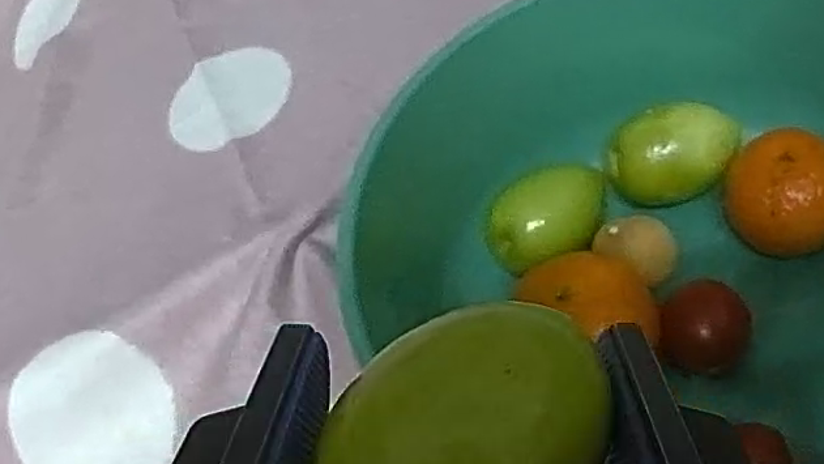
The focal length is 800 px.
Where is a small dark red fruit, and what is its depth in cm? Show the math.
Position in the image: (707, 326)
Edges: (704, 374), (708, 278)
Size in pixels = sqrt((708 - 704)^2 + (374 - 278)^2) = 96 px
Actual size: about 2.9 cm
Depth = focal length * actual size / size in pixels = 800 * 2.9 / 96 = 24.2 cm
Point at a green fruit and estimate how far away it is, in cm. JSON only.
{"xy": [453, 462], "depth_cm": 8.8}
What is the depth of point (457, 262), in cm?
26.5
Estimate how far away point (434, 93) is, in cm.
25.4
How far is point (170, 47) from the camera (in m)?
0.423
